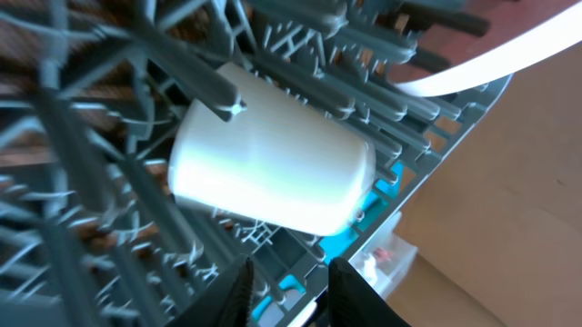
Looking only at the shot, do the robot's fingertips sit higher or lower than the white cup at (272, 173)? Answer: Lower.
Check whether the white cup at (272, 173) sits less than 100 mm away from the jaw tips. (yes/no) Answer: Yes.
